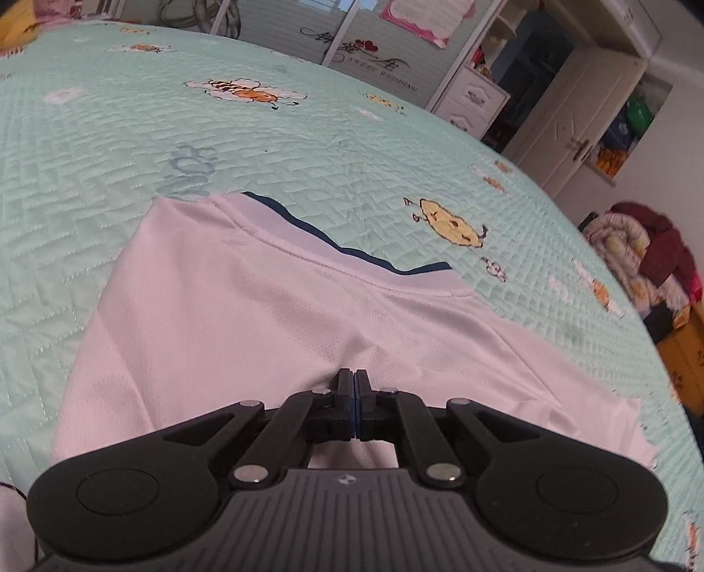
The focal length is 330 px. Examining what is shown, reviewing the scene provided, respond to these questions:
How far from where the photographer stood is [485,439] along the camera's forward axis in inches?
2.70

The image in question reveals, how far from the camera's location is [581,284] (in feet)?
1.555

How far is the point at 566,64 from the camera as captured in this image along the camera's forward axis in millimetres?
1893

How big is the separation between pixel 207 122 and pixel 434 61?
71.03 inches

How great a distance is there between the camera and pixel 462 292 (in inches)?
9.25

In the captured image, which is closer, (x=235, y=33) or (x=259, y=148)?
(x=259, y=148)

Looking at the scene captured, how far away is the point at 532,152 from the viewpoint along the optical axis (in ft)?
7.437

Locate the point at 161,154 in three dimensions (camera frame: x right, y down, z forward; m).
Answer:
(-0.138, -0.107, 0.198)

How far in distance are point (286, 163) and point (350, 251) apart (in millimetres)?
112

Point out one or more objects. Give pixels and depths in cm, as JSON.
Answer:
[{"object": "shirt", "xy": [247, 308], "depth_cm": 14.1}, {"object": "bed", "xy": [220, 132], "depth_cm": 25.3}]

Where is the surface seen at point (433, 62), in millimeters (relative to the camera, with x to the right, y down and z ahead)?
(494, -1345, 1466)

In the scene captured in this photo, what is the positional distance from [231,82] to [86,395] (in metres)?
0.462

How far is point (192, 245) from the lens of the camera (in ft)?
0.483

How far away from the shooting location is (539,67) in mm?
2233

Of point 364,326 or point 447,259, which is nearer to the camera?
point 364,326

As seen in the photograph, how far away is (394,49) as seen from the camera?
1.409 meters

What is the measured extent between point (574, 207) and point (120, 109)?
2.546 m

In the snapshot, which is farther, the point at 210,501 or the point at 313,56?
the point at 313,56
